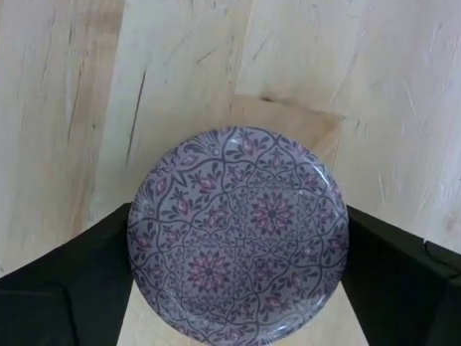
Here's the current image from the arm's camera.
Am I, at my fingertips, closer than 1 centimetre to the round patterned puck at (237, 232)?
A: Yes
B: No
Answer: B
